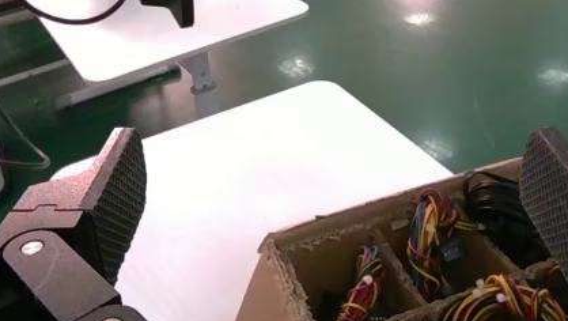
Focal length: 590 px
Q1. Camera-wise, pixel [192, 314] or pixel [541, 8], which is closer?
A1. Pixel [192, 314]

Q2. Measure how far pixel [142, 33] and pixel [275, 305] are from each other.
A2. 0.94 metres

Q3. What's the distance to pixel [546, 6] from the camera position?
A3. 2.44 metres

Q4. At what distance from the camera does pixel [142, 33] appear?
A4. 1.27 metres

